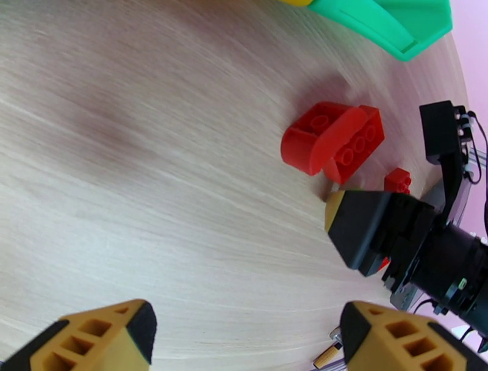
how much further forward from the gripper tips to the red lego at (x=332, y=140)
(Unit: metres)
0.09 metres

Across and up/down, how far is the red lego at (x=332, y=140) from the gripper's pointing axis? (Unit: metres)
right: 0.05 metres; up: 0.04 metres

